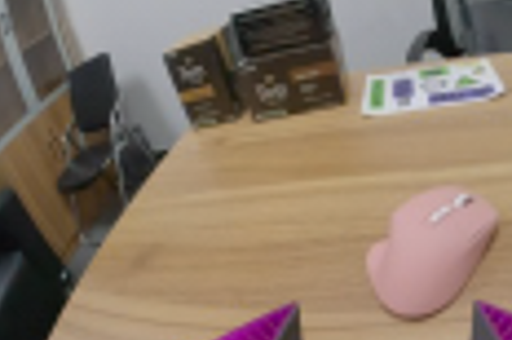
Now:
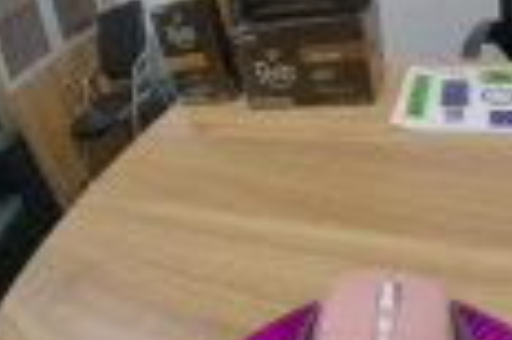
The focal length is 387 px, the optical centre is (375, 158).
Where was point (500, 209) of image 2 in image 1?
[442, 149]
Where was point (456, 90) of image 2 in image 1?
[403, 85]
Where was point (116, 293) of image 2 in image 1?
[190, 251]
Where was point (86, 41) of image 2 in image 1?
[59, 99]
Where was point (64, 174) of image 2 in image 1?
[55, 229]
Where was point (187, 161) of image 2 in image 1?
[216, 163]
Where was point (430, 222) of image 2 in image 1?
[398, 163]
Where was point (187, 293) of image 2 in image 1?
[247, 235]
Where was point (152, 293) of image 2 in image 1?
[219, 243]
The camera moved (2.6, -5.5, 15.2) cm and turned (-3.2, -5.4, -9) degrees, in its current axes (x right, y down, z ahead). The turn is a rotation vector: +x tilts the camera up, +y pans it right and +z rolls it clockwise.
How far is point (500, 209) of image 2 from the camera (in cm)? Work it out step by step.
Match in image 1: (442, 149)
Lens distortion: too large to triangulate
Estimated depth ~ 26.1 cm
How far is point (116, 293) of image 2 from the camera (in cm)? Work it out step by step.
Match in image 1: (190, 251)
Lens distortion: too large to triangulate
Estimated depth ~ 22.9 cm
